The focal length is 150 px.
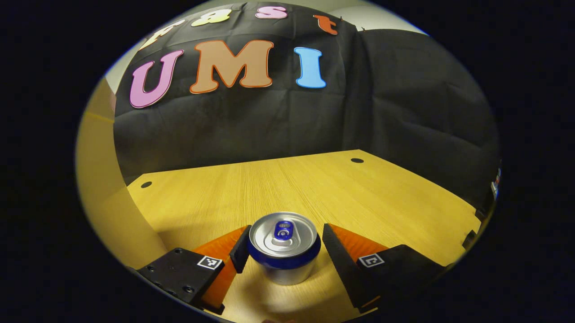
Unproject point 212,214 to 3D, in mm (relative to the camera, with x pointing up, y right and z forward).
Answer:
(-122, -156, 248)

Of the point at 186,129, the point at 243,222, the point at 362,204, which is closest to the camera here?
the point at 243,222

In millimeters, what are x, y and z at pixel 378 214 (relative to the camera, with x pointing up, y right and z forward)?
(-126, 196, 243)

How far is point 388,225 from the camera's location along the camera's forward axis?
8.05 inches

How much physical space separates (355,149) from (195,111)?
2.680 feet

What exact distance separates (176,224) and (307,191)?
0.323 m

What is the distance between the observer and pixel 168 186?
330 millimetres

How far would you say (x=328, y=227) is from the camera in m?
0.136

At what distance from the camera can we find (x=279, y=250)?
0.095 meters

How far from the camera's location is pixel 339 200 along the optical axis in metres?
0.309

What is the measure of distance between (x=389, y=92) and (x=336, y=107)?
1.121 feet

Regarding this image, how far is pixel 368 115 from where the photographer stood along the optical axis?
0.691 metres

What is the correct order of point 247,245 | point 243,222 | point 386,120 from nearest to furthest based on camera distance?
point 247,245 → point 243,222 → point 386,120

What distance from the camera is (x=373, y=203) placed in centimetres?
28.5

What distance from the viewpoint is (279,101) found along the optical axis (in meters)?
0.533

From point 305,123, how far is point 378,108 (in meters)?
0.433

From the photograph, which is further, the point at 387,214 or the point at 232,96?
the point at 232,96

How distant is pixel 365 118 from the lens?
69.4 centimetres

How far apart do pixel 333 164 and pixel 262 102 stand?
39.4 cm

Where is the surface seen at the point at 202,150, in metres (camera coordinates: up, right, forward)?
(0.056, -0.341, 0.498)

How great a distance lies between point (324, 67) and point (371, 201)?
680mm

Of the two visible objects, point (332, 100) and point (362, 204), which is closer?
point (362, 204)

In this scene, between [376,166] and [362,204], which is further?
[376,166]
